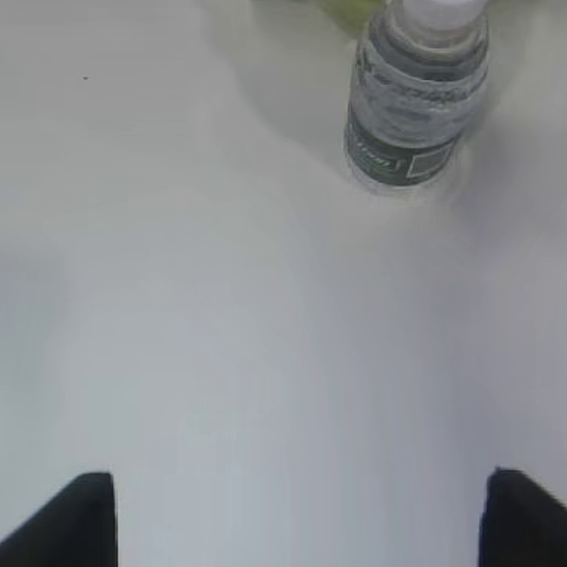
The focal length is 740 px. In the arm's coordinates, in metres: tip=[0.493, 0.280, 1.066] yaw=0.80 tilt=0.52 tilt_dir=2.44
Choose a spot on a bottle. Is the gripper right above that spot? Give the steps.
Bottle: at (419, 80)
Spot straight below the gripper: (310, 469)
Error right in the image ≈ 0.045 m
Error up in the image ≈ 0.161 m
Image right, in the arm's axes = (cos(yaw), sin(yaw)) = (cos(0.80), sin(0.80)) = (0.697, 0.717)
Image up, in the arm's axes = (-sin(yaw), cos(yaw)) = (-0.717, 0.697)
Move = error right · image right + error up · image up = 0.045 · (0.697, 0.717) + 0.161 · (-0.717, 0.697) = (-0.084, 0.144) m
Target = tip + move = (0.493, 0.280) + (-0.084, 0.144) = (0.409, 0.424) m
Distance to move = √((-0.084)² + 0.144²) = 0.167 m
Lined up (within 0.02 m)? 0.167 ≥ 0.02, so no
